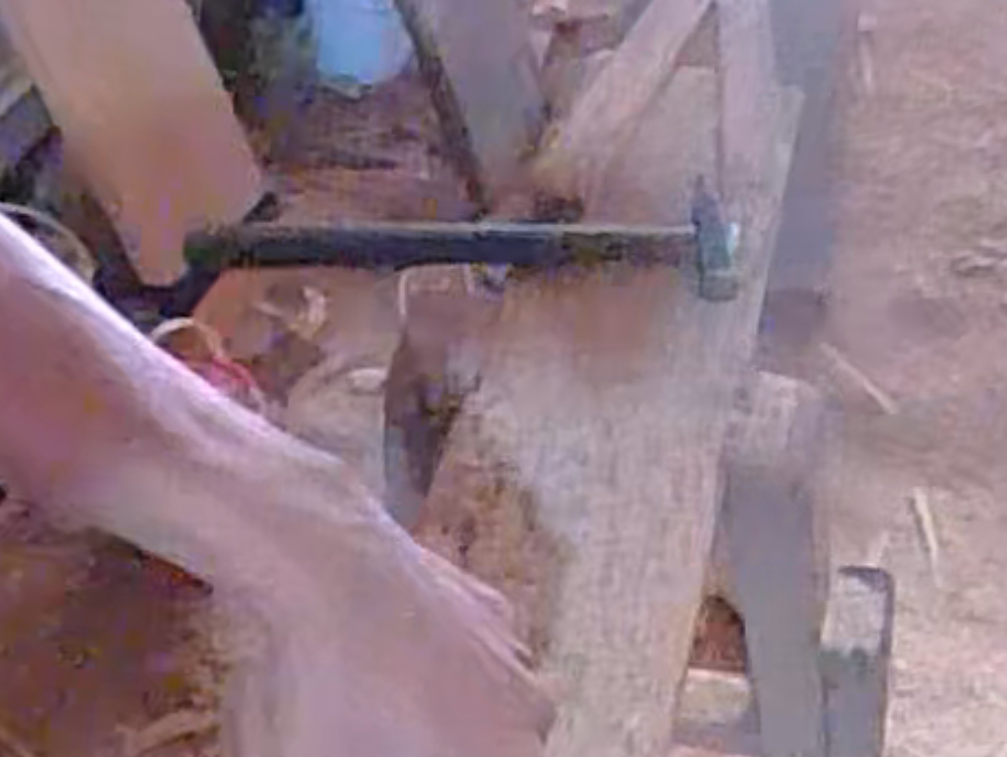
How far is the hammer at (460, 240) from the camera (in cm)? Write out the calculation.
Edge pixels: (188, 237), (739, 268)
Actual size across the line of sight ≈ 31.9 cm
Size in the image = √((739 - 188)² + (268 - 237)²) = 552 px
Focal length ≈ 1430 px
Depth = focal length · actual size / size in the image = 1430 · 31.9 / 552 = 82.6 cm
